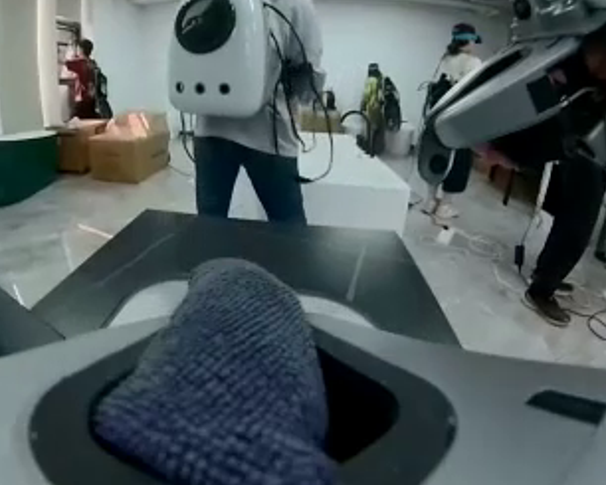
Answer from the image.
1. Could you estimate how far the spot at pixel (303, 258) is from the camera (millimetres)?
450 millimetres
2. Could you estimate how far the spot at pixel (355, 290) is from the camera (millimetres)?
403 millimetres
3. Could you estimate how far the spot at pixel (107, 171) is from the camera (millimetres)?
2503 millimetres
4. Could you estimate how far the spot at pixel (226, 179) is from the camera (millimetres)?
1099 millimetres
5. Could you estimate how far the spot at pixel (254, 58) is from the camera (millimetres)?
684 millimetres
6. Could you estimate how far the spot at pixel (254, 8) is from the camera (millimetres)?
640 millimetres
